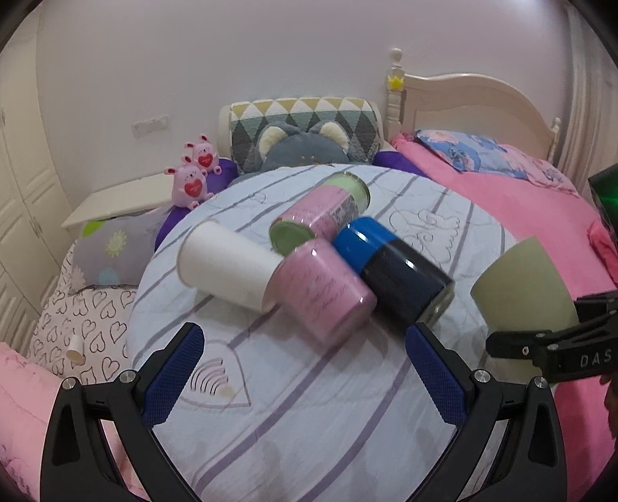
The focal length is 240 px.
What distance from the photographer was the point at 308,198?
25.5 centimetres

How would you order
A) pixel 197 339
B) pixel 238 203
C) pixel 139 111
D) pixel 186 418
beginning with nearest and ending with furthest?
pixel 197 339, pixel 186 418, pixel 238 203, pixel 139 111

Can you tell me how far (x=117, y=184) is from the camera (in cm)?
116.2

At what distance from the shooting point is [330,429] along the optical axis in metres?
0.138

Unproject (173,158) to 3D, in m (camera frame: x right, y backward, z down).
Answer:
(-0.754, -1.143, -0.517)

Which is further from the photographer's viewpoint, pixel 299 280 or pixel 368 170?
pixel 368 170

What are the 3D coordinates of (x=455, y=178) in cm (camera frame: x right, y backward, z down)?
(58.9, -82.0, -29.1)

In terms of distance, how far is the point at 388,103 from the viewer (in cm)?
104.9

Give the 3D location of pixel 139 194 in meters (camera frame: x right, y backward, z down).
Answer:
(-0.873, -1.018, -0.298)

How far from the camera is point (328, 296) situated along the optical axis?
17.0cm

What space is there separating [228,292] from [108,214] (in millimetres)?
1171

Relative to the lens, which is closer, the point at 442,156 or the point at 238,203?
the point at 238,203

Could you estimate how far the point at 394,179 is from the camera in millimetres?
436

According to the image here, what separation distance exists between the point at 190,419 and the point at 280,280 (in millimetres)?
135

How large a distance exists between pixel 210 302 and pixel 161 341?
6.5 cm

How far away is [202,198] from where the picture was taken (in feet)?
2.154

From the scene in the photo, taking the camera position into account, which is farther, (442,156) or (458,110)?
(458,110)

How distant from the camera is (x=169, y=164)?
1159 millimetres

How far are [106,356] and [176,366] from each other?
0.840 m

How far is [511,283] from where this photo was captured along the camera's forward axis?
122 millimetres

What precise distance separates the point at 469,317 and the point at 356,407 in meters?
0.148

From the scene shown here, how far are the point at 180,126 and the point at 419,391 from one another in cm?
139.2

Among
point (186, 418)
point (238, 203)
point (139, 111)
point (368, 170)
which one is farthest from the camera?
point (139, 111)
